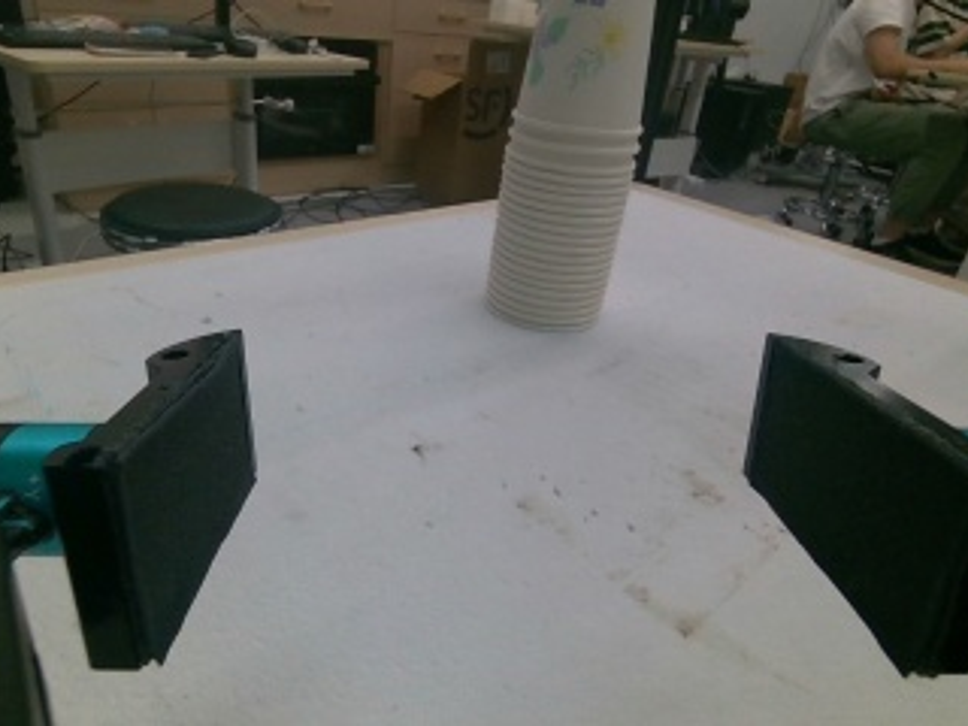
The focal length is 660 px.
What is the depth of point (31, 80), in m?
1.473
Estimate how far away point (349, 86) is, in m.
2.672
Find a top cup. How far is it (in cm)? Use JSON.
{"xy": [591, 46], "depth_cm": 31.8}
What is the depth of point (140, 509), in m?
0.071
